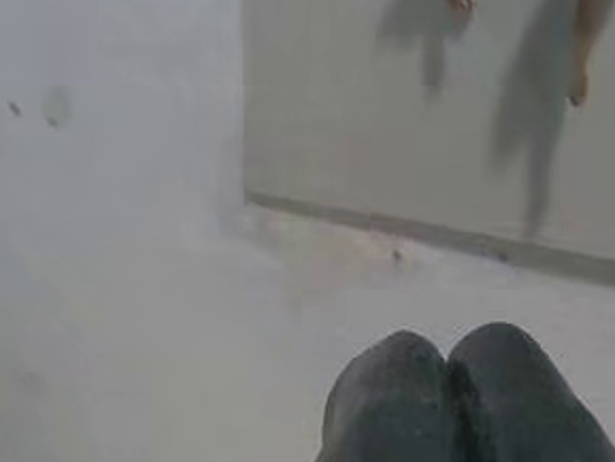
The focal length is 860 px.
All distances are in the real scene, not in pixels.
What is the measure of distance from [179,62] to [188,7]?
2.7cm

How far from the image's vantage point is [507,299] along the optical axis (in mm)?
350

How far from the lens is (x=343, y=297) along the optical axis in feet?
1.32

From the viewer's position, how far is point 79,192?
503mm

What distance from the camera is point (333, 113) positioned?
1.264ft

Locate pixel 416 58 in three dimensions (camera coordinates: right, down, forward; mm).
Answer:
(44, -69, 354)

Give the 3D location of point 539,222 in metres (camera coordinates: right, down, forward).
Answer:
(0.091, -0.003, 0.334)

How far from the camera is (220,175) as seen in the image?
436mm

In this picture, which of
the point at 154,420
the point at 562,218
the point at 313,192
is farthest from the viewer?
the point at 154,420

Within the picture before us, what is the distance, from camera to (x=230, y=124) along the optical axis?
0.42 m

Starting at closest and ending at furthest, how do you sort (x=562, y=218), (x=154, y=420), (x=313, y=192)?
1. (x=562, y=218)
2. (x=313, y=192)
3. (x=154, y=420)

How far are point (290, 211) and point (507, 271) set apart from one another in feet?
0.37

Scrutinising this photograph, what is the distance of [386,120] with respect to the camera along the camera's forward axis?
1.210 feet

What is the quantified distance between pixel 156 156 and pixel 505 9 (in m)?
0.21

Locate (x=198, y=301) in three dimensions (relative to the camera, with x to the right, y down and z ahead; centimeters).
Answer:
(-5.7, 3.8, 46.3)

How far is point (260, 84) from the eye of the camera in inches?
16.03

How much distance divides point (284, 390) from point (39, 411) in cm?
21.9

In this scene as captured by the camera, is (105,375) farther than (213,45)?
Yes

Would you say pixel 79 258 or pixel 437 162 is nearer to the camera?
pixel 437 162

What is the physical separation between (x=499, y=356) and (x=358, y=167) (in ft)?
0.99

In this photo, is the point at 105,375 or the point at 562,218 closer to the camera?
the point at 562,218

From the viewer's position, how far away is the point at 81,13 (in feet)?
1.55

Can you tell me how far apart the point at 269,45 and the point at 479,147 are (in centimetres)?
11.3
